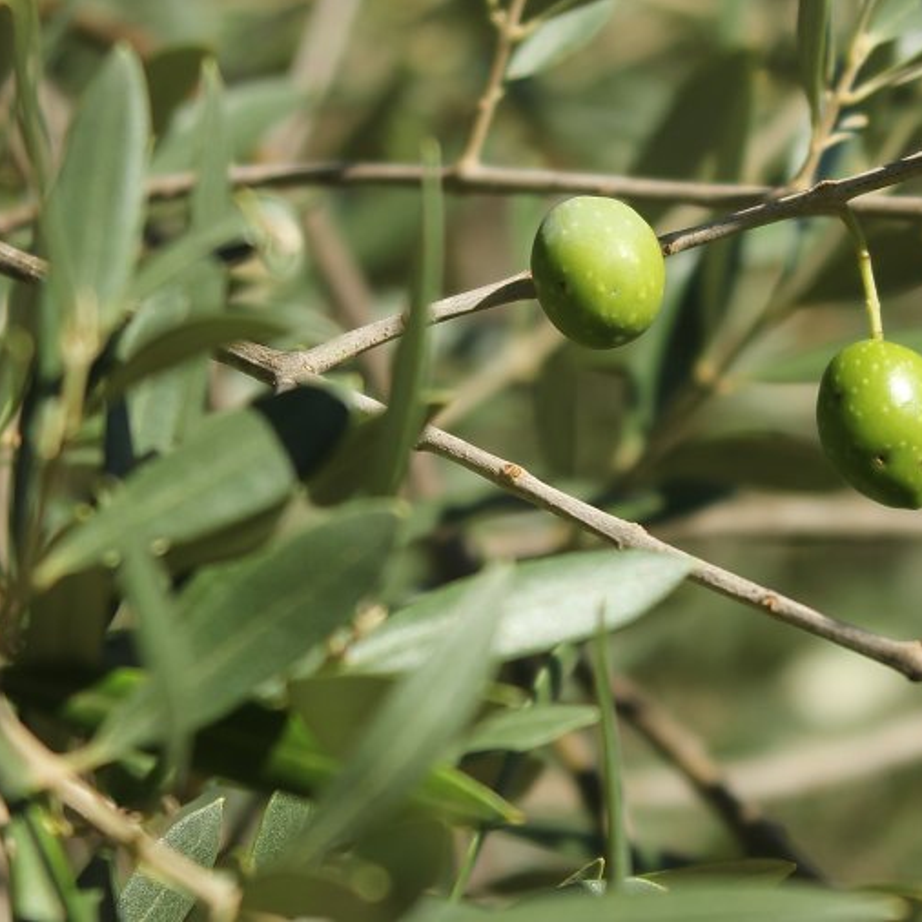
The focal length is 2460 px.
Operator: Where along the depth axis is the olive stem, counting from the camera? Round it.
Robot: ~32 cm.
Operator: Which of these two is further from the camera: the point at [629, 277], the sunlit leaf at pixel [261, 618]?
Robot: The point at [629, 277].
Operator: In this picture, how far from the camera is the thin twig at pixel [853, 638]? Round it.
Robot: ~30 cm.
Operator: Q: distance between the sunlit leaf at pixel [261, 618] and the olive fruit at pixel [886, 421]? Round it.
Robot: ~9 cm.
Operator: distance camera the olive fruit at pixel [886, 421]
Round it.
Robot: ~31 cm.
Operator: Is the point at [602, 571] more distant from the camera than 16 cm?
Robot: Yes.
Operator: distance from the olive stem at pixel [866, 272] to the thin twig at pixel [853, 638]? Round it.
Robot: ~5 cm.
